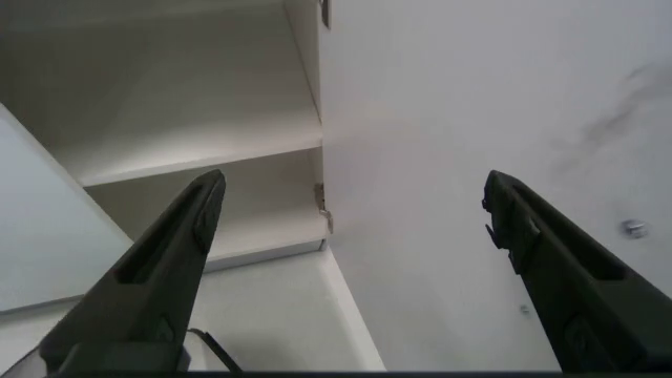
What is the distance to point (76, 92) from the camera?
58.8 centimetres

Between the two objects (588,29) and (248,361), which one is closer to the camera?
(588,29)

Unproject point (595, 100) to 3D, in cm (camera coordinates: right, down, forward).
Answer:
(9.6, -3.3, 12.3)

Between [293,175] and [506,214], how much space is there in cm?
71.3

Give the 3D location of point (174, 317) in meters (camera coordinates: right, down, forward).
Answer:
(-0.038, 0.031, 0.083)

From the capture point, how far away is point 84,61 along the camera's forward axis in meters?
0.637

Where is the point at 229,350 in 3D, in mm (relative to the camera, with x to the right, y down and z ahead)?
(-216, 338, 718)

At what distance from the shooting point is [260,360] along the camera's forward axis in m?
0.704

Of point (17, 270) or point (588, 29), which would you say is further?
point (17, 270)

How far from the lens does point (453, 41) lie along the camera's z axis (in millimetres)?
184

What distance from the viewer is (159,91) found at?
0.598 m

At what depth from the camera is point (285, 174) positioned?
805mm

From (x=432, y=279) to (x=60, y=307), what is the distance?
2.850 ft

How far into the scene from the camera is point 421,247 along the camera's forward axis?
1.003 ft

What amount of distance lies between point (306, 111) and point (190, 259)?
1.594 feet

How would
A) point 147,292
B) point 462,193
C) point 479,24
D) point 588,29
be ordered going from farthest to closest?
point 462,193 > point 479,24 > point 588,29 > point 147,292

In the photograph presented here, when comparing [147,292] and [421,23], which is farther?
[421,23]

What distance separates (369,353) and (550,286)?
26.85 inches

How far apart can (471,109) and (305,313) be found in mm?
666

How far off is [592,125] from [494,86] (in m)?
0.052

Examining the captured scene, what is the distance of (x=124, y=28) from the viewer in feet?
2.286

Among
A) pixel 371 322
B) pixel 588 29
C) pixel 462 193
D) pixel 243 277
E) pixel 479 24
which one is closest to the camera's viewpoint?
pixel 588 29

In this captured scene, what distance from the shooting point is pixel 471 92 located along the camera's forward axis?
0.602ft
